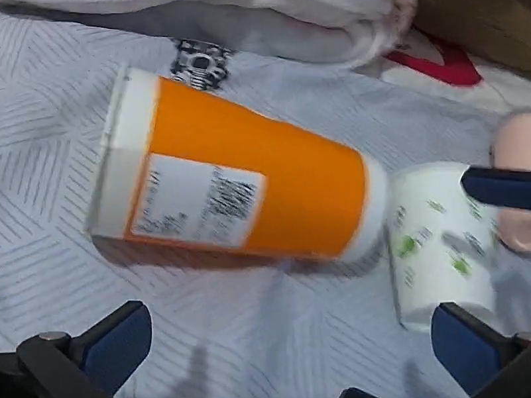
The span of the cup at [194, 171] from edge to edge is 6.2 cm.
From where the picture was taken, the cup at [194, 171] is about 19.2 cm away.
